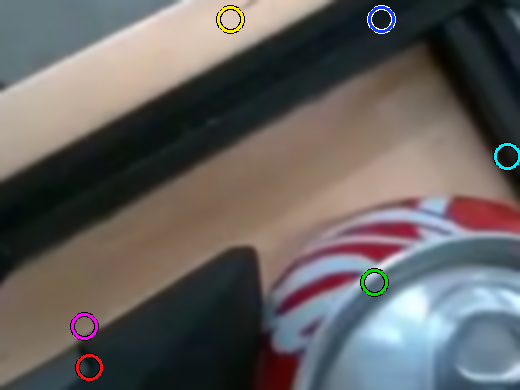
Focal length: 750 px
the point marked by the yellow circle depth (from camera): 8.6 inches
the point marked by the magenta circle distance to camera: 8.5 inches
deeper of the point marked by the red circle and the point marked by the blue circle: the point marked by the blue circle
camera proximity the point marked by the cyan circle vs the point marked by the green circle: the point marked by the green circle
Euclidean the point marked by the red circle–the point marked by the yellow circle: 6.2 inches
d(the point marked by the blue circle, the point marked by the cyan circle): 2.3 inches
